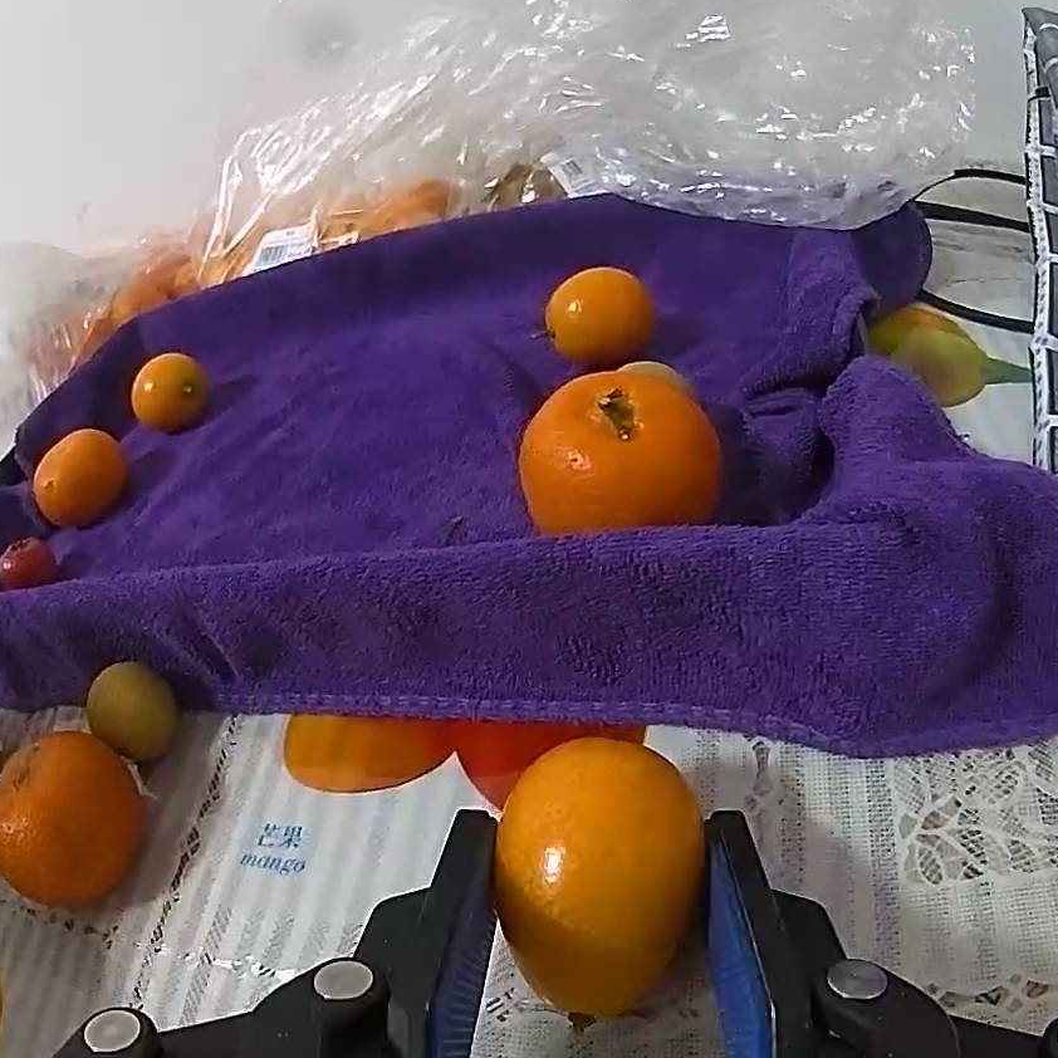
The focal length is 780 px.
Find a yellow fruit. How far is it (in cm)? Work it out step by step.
Pixel: (601, 827)
Endpoints: (495, 876), (701, 876)
Size in pixels = 701 - 495 = 206 px
Physical size: about 2.9 cm
Distance = focal length * physical size / size in pixels = 780 * 2.9 / 206 = 11.0 cm
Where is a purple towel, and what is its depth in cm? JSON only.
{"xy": [950, 578], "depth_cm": 11.6}
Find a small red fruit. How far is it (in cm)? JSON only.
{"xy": [29, 561], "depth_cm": 21.6}
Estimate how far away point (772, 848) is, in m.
0.128
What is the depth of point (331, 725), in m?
0.167
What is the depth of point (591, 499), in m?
0.147
